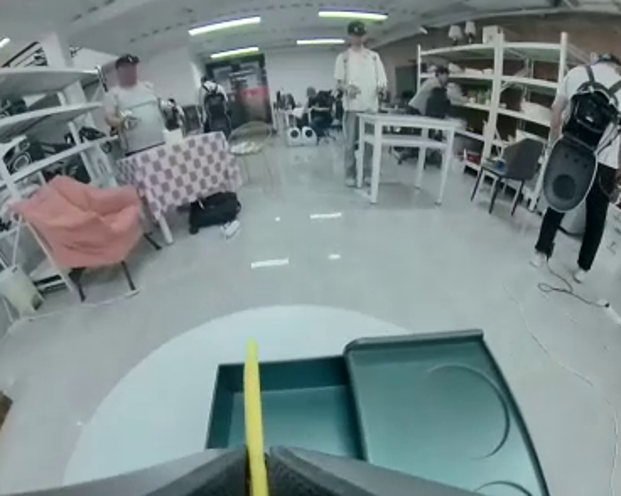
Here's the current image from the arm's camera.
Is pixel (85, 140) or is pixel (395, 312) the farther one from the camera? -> Pixel (85, 140).
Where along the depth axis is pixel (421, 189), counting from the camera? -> Roughly 11.1 feet.
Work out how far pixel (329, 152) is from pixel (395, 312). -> Roughly 15.5 feet.
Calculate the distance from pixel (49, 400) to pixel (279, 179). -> Roughly 12.2 feet.
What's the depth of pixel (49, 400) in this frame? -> Roughly 2.7 feet.
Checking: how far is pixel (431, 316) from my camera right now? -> Roughly 4.7 feet.
